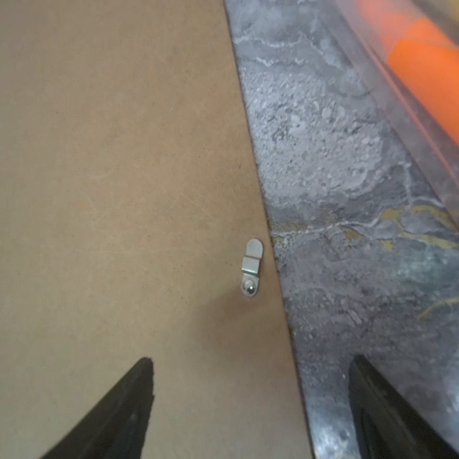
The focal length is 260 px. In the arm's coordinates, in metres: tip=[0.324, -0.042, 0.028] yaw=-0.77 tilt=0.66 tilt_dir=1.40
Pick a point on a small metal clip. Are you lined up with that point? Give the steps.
Small metal clip: at (253, 252)
Where the gripper would land, going straight down: (262, 354)
Gap right in the image: about -0.004 m
Gap up in the image: about 0.041 m
Image right, in the arm's axes = (cos(yaw), sin(yaw)) = (cos(-0.77), sin(-0.77)) = (0.718, -0.696)
Image up, in the arm's axes = (-sin(yaw), cos(yaw)) = (0.696, 0.718)
Move = gap right * image right + gap up * image up = -0.004 * (0.718, -0.696) + 0.041 * (0.696, 0.718) = (0.026, 0.032) m
Goal = tip + move = (0.324, -0.042) + (0.026, 0.032) = (0.350, -0.010) m
Distance to move = sqrt(0.026^2 + 0.032^2) = 0.041 m
Lined up (within 0.02 m)? 0.041 >= 0.02, so no
